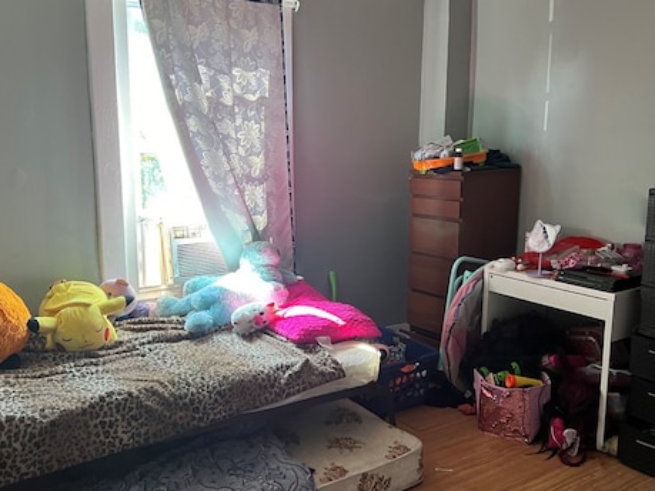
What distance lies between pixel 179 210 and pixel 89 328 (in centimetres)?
90

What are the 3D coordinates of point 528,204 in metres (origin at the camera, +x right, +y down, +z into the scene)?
(1.11, -0.22, 3.65)

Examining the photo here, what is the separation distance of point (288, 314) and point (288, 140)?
1.01 m

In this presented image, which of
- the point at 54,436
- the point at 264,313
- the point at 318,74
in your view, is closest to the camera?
the point at 54,436

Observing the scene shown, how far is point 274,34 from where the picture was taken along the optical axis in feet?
10.9

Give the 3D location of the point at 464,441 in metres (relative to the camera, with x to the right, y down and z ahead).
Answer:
(0.61, 0.87, 2.94)

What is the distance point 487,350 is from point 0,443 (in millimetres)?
2076

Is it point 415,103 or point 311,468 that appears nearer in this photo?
point 311,468

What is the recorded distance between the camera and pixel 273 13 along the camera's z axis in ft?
10.8

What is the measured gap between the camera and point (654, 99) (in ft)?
9.85

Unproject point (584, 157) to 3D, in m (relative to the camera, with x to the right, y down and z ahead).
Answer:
(1.29, -0.44, 3.33)

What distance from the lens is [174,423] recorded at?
2.25m

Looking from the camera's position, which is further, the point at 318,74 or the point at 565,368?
the point at 318,74

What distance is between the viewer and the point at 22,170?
9.33ft

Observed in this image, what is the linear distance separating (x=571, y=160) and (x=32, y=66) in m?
2.57

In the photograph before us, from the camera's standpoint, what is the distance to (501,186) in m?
3.57

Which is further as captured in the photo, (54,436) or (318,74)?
(318,74)

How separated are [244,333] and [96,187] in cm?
94

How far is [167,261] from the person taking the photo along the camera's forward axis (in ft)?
10.9

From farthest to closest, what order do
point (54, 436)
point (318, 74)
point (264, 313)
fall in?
point (318, 74)
point (264, 313)
point (54, 436)

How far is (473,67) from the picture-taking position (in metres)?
3.87

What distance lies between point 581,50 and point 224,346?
2244 millimetres

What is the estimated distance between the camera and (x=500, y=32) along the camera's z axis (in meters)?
3.69
